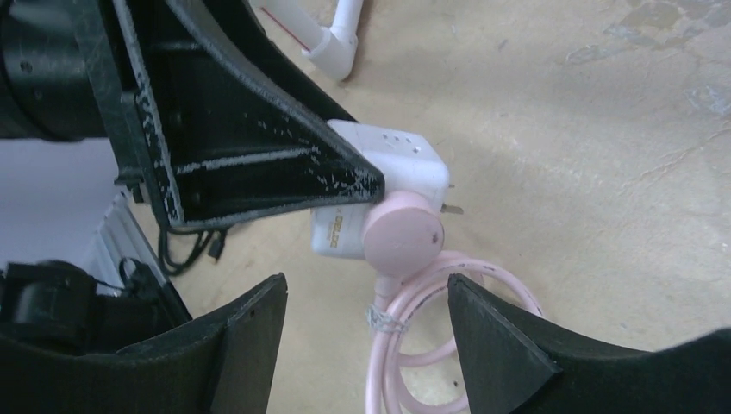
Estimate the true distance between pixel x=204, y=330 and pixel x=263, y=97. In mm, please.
Close to 79 mm.
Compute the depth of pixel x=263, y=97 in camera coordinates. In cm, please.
Its depth is about 12.7 cm.
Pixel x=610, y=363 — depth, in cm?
4.9 cm or so.
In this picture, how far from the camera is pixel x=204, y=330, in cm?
8.5 cm or so.
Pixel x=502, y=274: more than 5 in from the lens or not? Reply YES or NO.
YES.
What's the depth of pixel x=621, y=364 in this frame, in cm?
It's 4.7 cm away.
